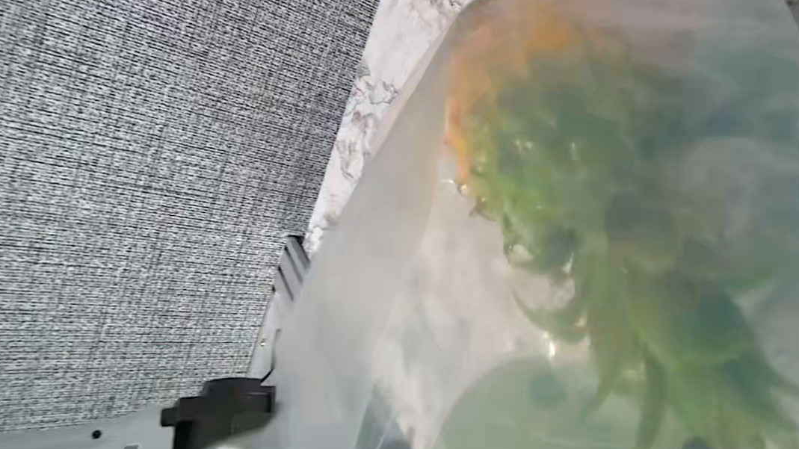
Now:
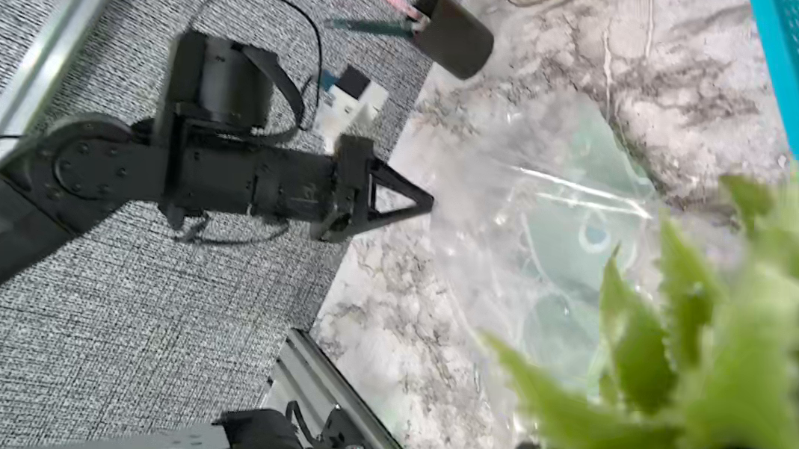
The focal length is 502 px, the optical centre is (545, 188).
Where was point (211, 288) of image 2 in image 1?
[185, 201]
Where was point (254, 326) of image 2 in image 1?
[244, 236]
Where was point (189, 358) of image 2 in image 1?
[179, 274]
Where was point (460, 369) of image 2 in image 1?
[441, 327]
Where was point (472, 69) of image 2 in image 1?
out of view
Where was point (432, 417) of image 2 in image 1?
[413, 379]
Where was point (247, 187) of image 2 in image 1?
moved
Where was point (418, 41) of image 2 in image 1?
out of view
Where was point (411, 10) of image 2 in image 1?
out of view
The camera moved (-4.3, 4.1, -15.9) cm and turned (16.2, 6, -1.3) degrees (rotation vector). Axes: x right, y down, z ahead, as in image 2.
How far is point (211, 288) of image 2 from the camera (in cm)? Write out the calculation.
Same point in image 1: (185, 201)
Lens distortion: small
With the camera's turn undone = (185, 201) rotated by (-16.2, -6, 1.3) degrees = (75, 346)
Shift in x = 75 − 211 = -136 px
Pixels from centre = 75 − 545 = -470 px
Depth = (focal length × move right − pixels from centre × move ahead) ÷ shift = (502 × (-4.3) − (-470) × (-15.9)) ÷ (-136) = (-2158.6 − 7473) ÷ (-136) = -9631.6 ÷ (-136) = 70.8 cm
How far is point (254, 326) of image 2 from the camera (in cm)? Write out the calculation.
Same point in image 1: (244, 236)
Lens distortion: small, but non-square pixels can throw off triangulation
Depth by eye ≈ 75.5 cm
